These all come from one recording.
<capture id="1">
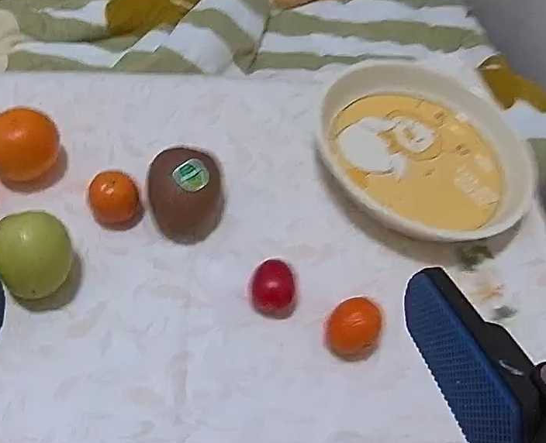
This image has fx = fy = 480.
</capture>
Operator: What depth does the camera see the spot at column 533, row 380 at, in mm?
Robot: 76 millimetres.
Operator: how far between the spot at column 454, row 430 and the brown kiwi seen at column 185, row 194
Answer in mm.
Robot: 234 millimetres.
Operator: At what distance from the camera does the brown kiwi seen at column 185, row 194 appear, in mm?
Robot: 303 millimetres.
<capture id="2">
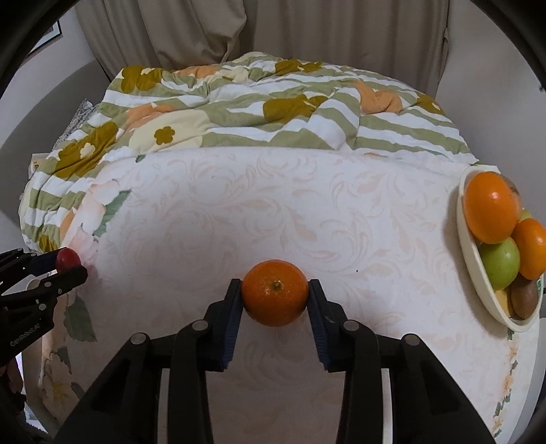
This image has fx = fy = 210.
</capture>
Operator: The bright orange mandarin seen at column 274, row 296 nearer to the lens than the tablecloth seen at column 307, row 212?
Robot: Yes.
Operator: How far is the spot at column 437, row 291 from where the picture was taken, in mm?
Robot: 131 millimetres.
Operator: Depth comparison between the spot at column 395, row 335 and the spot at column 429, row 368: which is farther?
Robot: The spot at column 395, row 335.
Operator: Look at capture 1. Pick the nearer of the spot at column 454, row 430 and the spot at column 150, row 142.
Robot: The spot at column 454, row 430.
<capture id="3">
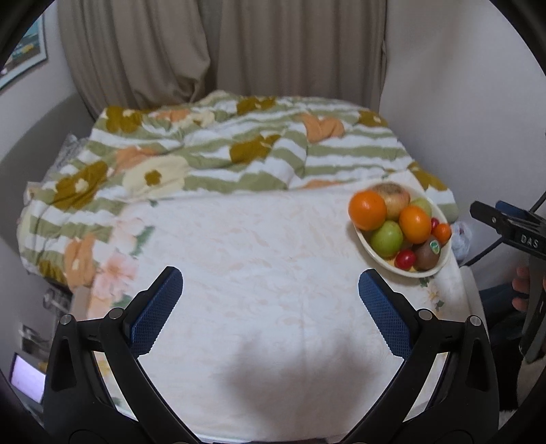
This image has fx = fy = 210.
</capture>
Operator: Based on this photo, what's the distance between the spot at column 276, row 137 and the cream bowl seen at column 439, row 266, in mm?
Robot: 740 millimetres.
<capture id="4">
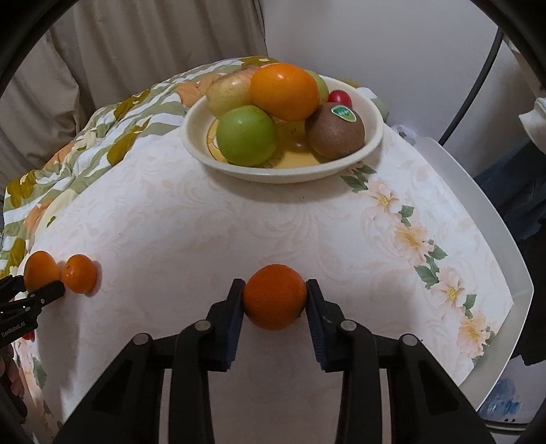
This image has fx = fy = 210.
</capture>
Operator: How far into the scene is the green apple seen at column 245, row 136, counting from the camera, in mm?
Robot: 146 millimetres.
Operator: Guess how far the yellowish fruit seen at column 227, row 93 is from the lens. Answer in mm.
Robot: 156 millimetres.
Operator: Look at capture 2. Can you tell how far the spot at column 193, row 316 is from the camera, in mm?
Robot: 137 millimetres.
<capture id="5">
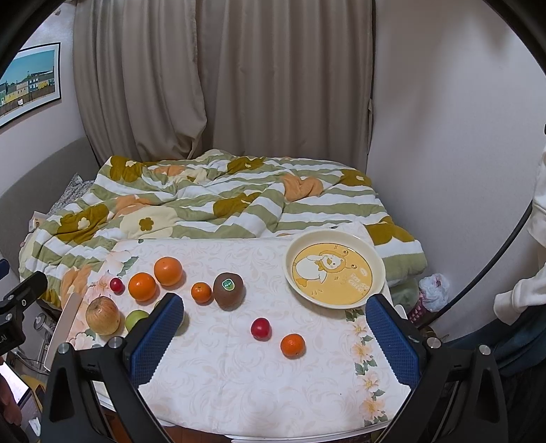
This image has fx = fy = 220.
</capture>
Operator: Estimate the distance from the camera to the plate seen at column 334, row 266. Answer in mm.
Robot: 419 millimetres.
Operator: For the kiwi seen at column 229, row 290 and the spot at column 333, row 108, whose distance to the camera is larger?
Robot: The spot at column 333, row 108.
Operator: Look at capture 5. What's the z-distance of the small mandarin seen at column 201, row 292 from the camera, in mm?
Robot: 342 millimetres.
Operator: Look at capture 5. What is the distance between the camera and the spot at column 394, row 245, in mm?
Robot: 593 millimetres.
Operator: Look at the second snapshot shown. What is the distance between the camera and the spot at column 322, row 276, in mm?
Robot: 147 millimetres.
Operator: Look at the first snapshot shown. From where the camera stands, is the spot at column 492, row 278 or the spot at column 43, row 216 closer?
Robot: The spot at column 43, row 216.
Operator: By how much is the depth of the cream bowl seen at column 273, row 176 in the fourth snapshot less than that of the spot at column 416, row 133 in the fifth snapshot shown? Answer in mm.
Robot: 661 millimetres.
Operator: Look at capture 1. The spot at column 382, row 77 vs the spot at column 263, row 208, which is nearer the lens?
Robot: The spot at column 263, row 208.
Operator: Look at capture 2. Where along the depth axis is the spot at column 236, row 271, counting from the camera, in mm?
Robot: 152 millimetres.
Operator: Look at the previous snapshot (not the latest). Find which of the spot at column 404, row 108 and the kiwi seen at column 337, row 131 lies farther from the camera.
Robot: The spot at column 404, row 108.
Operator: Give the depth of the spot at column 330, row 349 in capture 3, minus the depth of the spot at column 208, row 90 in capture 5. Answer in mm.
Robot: -984 millimetres.
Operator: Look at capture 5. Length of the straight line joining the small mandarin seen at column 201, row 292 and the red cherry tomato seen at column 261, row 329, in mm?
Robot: 121 millimetres.
